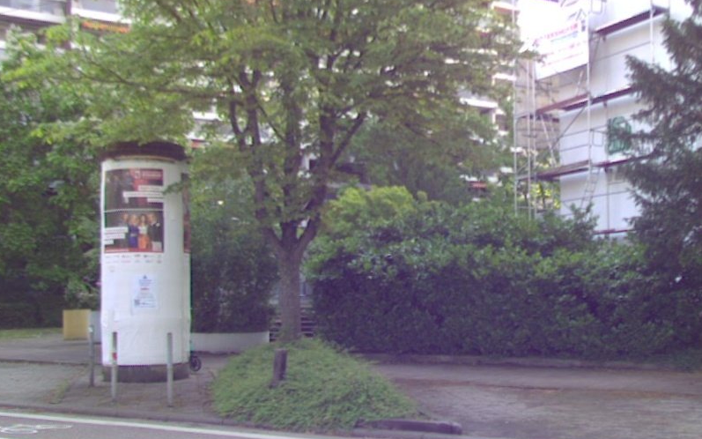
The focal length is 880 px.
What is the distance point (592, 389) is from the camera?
1245 cm

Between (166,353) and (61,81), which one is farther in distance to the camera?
(61,81)

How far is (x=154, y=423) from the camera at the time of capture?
10.7 meters

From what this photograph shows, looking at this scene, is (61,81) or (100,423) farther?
(61,81)

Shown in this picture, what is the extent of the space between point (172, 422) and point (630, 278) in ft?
28.8

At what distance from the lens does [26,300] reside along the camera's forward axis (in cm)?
3683

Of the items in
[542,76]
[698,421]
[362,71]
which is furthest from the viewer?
[542,76]

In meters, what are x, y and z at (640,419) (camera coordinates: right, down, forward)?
(3.29, 2.20, 9.62)

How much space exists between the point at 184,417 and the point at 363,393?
2.50 m

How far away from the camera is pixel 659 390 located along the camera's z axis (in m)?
11.8

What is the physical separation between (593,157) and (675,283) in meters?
12.5

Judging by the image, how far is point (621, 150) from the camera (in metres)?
25.6

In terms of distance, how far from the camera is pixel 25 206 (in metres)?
35.2

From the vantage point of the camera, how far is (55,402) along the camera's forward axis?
13.0 meters

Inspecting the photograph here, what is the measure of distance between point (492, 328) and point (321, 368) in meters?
6.90

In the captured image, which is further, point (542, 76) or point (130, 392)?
point (542, 76)

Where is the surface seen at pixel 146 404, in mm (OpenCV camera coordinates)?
(-2761, 2458, 12167)

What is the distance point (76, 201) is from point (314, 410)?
30064mm

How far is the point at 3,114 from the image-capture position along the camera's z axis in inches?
1407

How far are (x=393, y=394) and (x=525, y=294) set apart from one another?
7.20 m

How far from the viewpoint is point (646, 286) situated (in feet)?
50.2

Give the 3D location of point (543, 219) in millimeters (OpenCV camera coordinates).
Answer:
(4422, 4, 19725)

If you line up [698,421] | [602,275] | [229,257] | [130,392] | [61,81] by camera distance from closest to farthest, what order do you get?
[698,421] < [130,392] < [602,275] < [229,257] < [61,81]
